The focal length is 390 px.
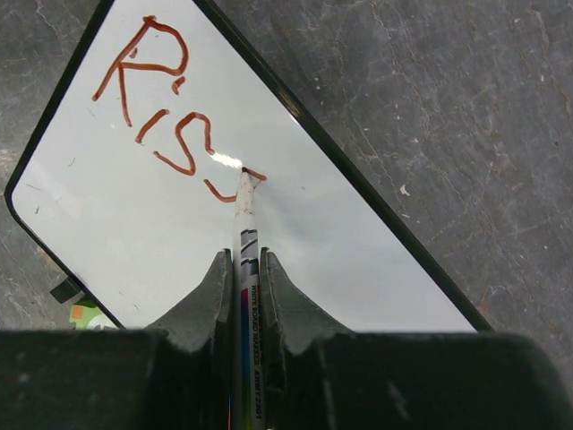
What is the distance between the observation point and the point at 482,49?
373 mm

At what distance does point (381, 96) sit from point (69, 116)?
0.838ft

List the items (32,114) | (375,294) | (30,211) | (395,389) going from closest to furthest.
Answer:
(395,389) → (375,294) → (30,211) → (32,114)

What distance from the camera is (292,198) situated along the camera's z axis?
0.181 meters

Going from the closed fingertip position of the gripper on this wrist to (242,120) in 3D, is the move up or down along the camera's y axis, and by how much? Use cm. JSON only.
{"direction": "up", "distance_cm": 6.0}

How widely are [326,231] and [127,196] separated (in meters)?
0.117

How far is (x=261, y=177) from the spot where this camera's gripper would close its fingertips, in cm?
4.8

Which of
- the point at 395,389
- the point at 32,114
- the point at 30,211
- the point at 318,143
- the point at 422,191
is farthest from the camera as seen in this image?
the point at 422,191

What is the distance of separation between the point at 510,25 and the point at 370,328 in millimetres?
340

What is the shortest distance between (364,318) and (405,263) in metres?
0.040

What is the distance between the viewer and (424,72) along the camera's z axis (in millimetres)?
360

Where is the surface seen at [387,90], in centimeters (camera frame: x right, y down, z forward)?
(8.8, -11.0, 35.1)

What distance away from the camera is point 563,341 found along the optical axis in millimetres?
392

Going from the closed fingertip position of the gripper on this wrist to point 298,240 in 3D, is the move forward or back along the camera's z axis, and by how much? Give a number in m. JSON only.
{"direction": "forward", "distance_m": 0.042}

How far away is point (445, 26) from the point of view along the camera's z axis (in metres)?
0.365

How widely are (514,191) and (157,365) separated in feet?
1.364

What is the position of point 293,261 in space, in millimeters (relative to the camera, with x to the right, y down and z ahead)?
(3, 23, 197)

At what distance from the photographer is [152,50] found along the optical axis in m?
0.171

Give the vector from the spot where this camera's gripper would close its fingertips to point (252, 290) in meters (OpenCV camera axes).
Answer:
(0.006, 0.002, -0.049)

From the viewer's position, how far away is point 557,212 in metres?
0.391

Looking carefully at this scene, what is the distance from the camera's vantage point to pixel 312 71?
33.5 cm

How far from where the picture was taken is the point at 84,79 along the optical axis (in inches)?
7.51

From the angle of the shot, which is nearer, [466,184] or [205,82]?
[205,82]

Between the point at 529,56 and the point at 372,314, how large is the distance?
332mm

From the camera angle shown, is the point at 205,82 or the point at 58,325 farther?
the point at 58,325

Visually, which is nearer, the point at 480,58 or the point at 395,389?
the point at 395,389

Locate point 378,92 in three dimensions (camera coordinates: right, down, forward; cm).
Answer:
(8.0, -10.8, 34.9)
